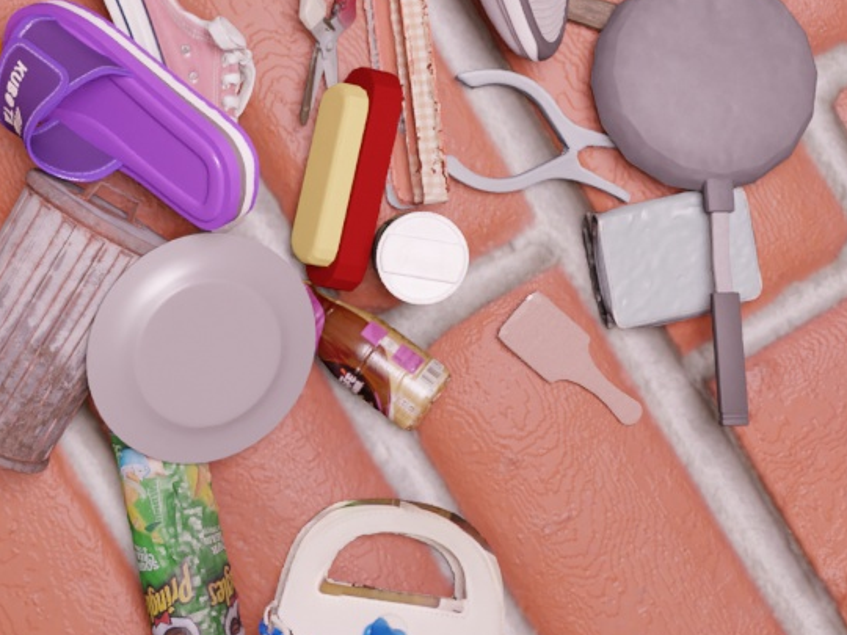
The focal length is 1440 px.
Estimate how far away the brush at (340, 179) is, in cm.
110.9
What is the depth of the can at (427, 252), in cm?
109.7
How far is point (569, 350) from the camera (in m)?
1.146
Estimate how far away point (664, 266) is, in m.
1.111
